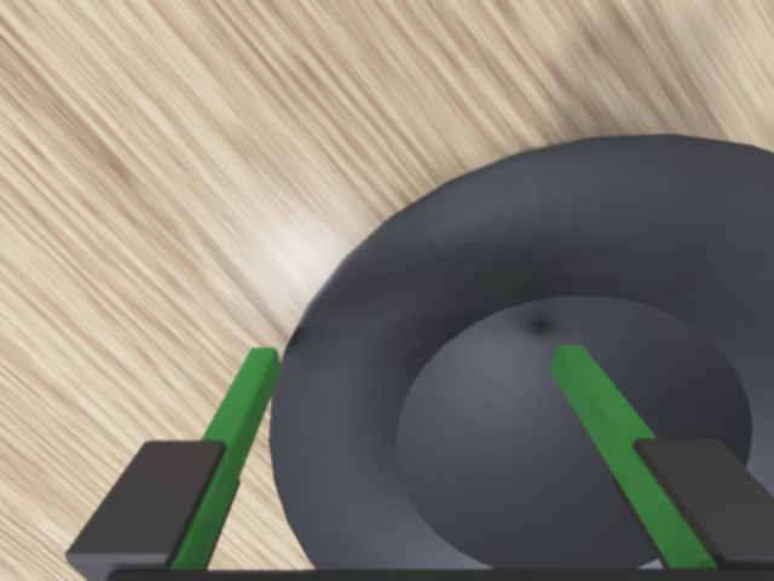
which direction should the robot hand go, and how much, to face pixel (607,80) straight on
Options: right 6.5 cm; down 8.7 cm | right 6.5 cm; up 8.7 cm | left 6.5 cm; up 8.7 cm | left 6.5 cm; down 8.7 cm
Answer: right 6.5 cm; up 8.7 cm
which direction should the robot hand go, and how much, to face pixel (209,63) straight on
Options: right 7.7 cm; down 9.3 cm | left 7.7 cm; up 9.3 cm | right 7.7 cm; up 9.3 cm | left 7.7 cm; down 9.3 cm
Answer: left 7.7 cm; up 9.3 cm
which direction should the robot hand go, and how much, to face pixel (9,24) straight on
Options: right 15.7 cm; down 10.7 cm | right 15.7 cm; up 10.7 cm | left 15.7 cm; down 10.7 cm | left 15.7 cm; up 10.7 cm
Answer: left 15.7 cm; up 10.7 cm
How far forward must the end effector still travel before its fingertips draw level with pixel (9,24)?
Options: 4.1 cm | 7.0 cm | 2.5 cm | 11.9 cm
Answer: 7.0 cm
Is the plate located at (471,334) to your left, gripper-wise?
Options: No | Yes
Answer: No
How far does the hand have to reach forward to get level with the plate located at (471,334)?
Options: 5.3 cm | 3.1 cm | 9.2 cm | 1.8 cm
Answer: 1.8 cm
